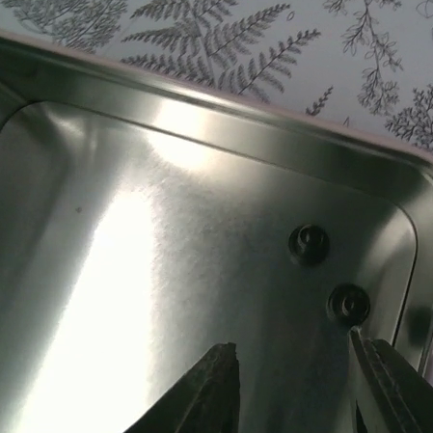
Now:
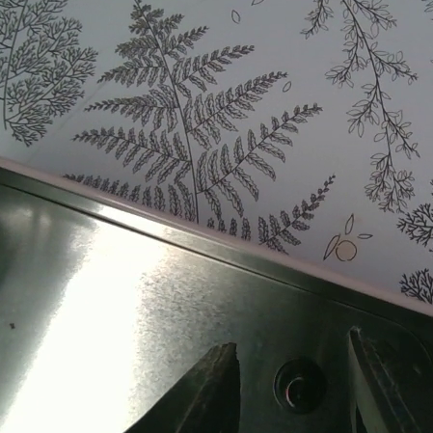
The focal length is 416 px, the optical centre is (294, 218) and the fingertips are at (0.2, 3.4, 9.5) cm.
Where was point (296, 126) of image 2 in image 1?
[299, 49]
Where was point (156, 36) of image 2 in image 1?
out of view
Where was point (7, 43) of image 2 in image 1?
out of view
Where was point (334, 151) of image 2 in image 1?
[331, 68]
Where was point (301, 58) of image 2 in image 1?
out of view
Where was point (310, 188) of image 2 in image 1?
[312, 98]
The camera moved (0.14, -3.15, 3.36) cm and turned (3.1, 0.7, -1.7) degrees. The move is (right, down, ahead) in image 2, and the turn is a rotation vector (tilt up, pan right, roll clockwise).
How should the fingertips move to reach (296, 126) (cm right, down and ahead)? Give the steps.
Same point in image 1: (299, 49)
Lens distortion: small
Corrected for the turn = (299, 49) rotated by (-3.1, -0.7, 1.7) degrees = (298, 75)
Parallax in y = 75 - 126 = -51 px
Pixels from centre = 75 - 218 = -143 px
Depth = (focal length * move down - pixels from centre * move ahead) / parallax = (416 * (-3.15) - (-143) * 3.36) / (-51) = (-1310.4 - (-480.48)) / (-51) = -829.92 / (-51) = 16.3 cm
Right of the camera = (x - centre x) * depth / focal length = (296 - 294) * 16.3 / 416 = 0.1 cm
Down from the camera = (y - centre y) * depth / focal length = (126 - 218) * 16.3 / 416 = -3.6 cm
From the fingertips = (right, down, depth) - fingertips = (0.1, -3.6, 16.3) - (0.2, 3.4, 9.5) = (-0.1, -7.0, 6.8) cm
Would the fingertips close on that exact spot? no
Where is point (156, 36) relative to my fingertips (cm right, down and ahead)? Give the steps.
Same point in image 1: out of view, so can't triangulate
Estimated depth ≈ 16.7 cm
Right of the camera = (x - centre x) * depth / focal length = (156 - 294) * 16.7 / 416 = -5.5 cm
Down from the camera = (y - centre y) * depth / focal length = (36 - 218) * 16.7 / 416 = -7.3 cm
From the fingertips = (right, down, depth) - fingertips = (-5.5, -7.3, 16.7) - (0.2, 3.4, 9.5) = (-5.7, -10.7, 7.2) cm
Would the fingertips close on that exact spot? no
